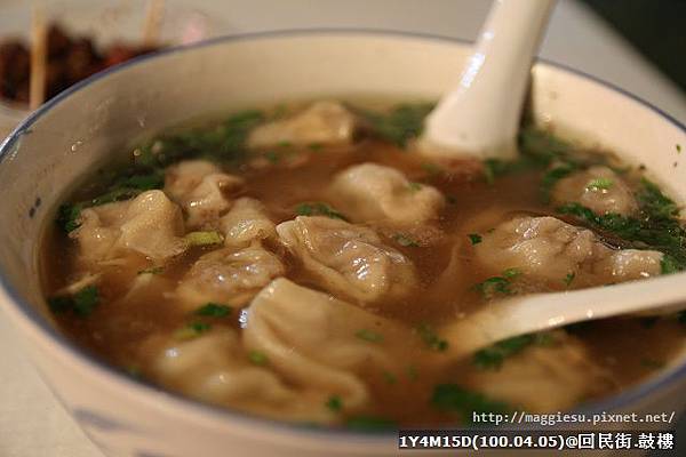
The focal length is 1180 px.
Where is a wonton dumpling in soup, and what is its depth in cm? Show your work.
Position in the image: (230, 378)
Edges: (143, 346), (333, 417)
Apparent size = sqrt((333 - 143)^2 + (417 - 346)^2) = 203 px
Real size ≈ 5.0 cm
Distance from the camera = focal length * real size / apparent size = 1180 * 5.0 / 203 = 29.1 cm
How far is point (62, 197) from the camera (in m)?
0.36
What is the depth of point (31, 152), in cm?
33.8
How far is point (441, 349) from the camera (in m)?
0.31
